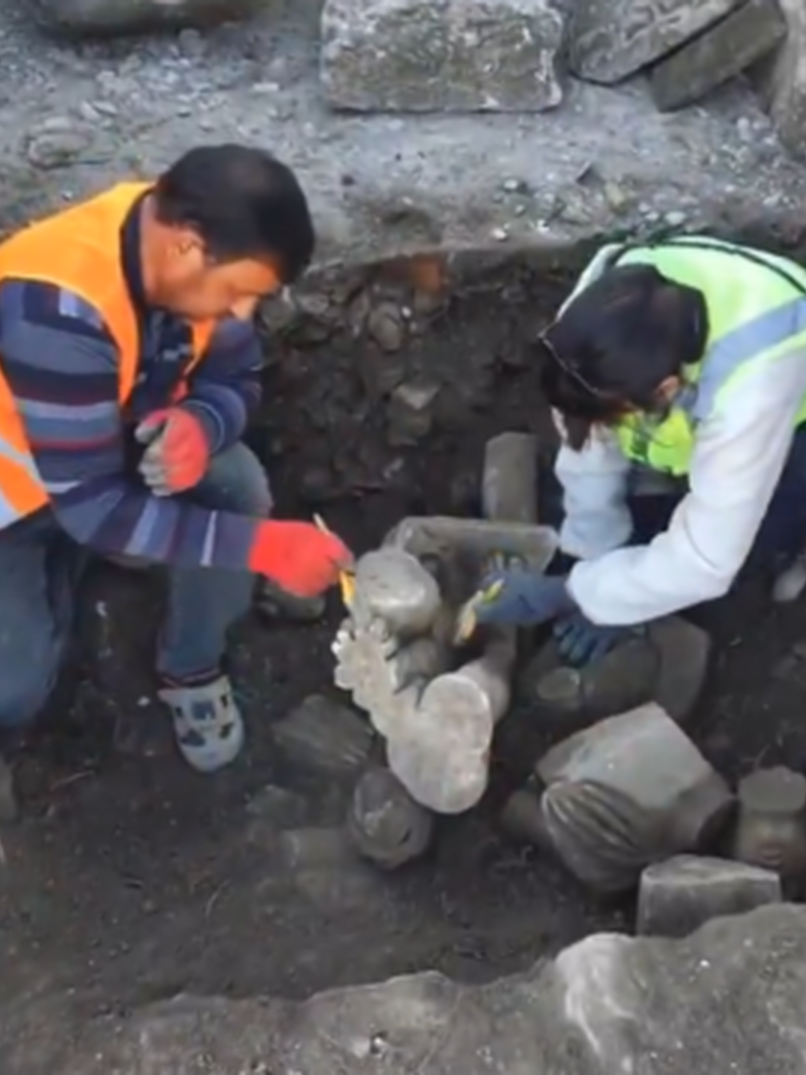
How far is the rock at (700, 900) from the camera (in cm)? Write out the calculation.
Edges: (637, 895), (781, 895)
Real span ≈ 22.3 cm
Span in pixels = 781 - 637 = 144 px
Focal length ≈ 1770 px
Depth = focal length × real span / span in pixels = 1770 × 22.3 / 144 = 274.1 cm
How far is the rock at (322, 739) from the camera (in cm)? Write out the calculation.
Edges: (275, 723), (368, 763)
Real span ≈ 19.8 cm
Span in pixels = √((368 - 275)² + (763 - 723)²) = 101 px
Depth = focal length × real span / span in pixels = 1770 × 19.8 / 101 = 347.0 cm
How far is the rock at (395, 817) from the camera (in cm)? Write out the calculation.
Edges: (355, 783), (423, 852)
Real span ≈ 17.4 cm
Span in pixels = √((423 - 355)² + (852 - 783)²) = 97 px
Depth = focal length × real span / span in pixels = 1770 × 17.4 / 97 = 317.5 cm
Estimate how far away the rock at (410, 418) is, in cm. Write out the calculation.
Edges: (413, 381), (413, 446)
Real span ≈ 13.7 cm
Span in pixels = 446 - 381 = 65 px
Depth = focal length × real span / span in pixels = 1770 × 13.7 / 65 = 373.1 cm
